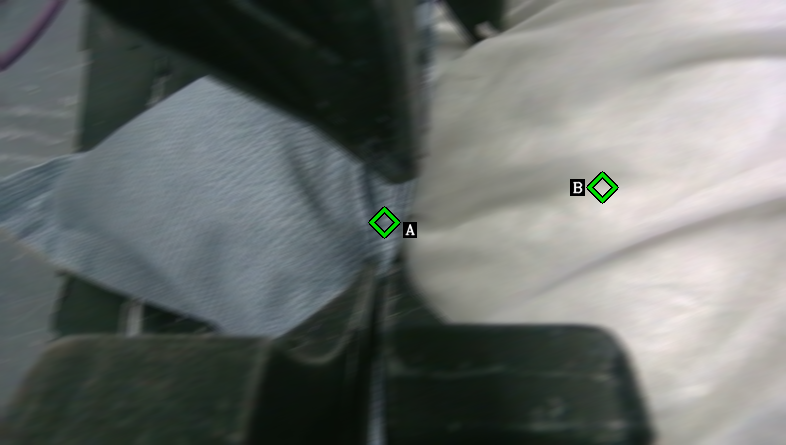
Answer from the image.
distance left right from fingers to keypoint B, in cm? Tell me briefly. Just about 5.9 centimetres to the right.
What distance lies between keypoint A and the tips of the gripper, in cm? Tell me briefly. Approximately 2.4 centimetres.
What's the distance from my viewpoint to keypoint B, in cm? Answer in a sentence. I'd estimate 10.4 centimetres.
